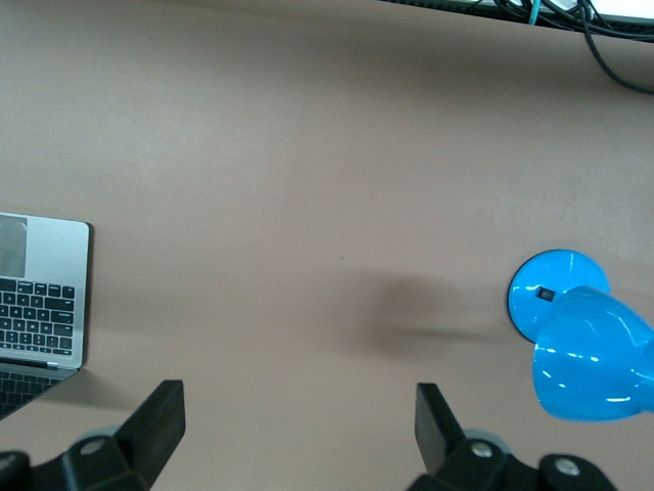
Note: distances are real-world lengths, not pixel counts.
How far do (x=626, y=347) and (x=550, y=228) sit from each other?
0.284 meters

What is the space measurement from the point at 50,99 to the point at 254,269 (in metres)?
0.359

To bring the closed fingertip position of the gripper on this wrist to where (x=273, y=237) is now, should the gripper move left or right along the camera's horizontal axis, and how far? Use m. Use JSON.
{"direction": "left", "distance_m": 0.067}

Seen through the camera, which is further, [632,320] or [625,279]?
[625,279]

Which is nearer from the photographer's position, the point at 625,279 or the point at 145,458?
the point at 145,458

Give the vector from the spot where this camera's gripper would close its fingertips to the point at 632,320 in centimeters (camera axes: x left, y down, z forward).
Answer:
(-25.1, -0.1, 14.8)

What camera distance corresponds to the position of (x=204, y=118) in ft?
1.751

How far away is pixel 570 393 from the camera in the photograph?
317 millimetres

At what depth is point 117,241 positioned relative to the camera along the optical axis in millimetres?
550

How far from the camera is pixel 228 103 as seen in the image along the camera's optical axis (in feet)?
1.746

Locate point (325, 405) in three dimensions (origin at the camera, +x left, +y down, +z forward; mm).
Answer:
(6, 231, 576)

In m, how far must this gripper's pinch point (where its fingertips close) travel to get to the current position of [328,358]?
0.417

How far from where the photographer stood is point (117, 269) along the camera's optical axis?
55.4cm

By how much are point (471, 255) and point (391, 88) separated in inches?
10.01

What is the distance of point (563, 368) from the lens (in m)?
0.320

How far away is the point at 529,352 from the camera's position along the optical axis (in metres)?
0.571

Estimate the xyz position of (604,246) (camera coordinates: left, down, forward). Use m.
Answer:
(-0.389, -0.002, 0.555)

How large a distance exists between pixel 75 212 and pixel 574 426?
786 millimetres

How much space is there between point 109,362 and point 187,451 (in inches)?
6.84

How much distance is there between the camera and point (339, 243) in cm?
55.2

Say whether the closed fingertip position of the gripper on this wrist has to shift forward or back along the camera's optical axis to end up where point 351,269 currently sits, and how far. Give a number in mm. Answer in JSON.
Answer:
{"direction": "forward", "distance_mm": 392}

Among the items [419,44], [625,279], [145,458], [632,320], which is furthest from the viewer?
[625,279]

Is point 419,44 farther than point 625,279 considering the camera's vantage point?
No

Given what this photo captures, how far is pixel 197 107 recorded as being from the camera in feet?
1.747

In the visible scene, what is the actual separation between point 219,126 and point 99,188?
7.38 inches

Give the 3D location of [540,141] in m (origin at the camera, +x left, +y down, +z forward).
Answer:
(-0.289, -0.145, 0.539)

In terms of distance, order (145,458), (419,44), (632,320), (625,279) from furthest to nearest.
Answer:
(625,279), (419,44), (632,320), (145,458)
